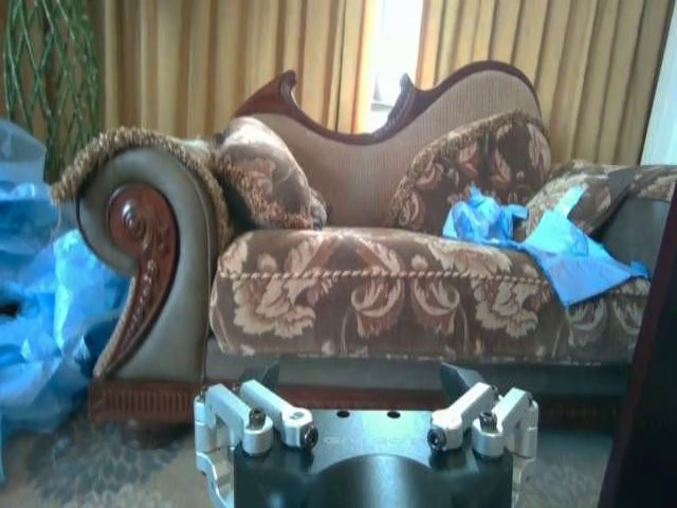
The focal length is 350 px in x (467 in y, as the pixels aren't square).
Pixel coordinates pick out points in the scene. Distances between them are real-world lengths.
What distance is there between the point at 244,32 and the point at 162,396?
1.80 meters

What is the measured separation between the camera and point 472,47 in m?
2.38

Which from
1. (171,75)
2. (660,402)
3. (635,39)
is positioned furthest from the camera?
(635,39)

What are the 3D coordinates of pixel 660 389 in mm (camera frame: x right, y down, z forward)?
(577, 182, 624)

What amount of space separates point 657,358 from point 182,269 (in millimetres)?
995

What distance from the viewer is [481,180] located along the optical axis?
1531mm

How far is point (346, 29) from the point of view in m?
2.15

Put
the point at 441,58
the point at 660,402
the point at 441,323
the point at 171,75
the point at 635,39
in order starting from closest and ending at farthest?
the point at 660,402 → the point at 441,323 → the point at 171,75 → the point at 441,58 → the point at 635,39

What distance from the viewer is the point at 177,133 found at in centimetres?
201.3

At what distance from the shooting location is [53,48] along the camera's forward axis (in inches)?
70.71

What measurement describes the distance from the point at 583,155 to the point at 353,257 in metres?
2.67

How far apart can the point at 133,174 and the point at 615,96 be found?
3.32 metres

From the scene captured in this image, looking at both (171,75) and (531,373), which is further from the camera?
(171,75)

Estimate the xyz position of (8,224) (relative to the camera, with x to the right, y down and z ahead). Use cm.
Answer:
(-99.6, -7.2, 101.7)

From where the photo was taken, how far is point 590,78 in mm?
2642

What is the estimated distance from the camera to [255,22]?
2084 mm

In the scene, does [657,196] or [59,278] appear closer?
[59,278]

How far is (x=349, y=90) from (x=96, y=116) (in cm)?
144.9

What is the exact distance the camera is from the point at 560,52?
100.72 inches

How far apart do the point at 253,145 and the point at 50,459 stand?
2.577 feet

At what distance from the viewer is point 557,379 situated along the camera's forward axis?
1068 millimetres

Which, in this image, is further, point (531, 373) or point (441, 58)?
point (441, 58)

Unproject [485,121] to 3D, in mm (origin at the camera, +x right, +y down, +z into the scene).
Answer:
(661, -477, 1605)
